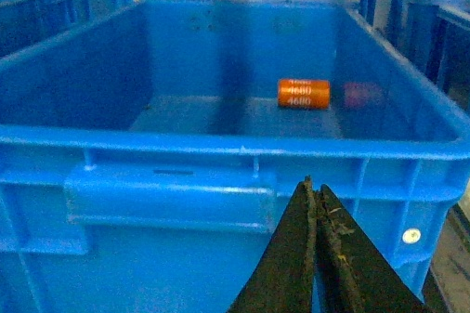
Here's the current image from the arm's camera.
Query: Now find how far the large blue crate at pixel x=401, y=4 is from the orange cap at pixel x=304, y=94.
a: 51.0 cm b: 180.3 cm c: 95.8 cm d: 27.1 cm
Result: d
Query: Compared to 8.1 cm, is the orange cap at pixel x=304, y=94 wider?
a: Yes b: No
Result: b
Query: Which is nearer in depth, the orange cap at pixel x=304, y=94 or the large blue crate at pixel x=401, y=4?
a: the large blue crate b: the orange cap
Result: b
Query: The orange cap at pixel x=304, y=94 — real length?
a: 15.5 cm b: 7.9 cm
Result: b
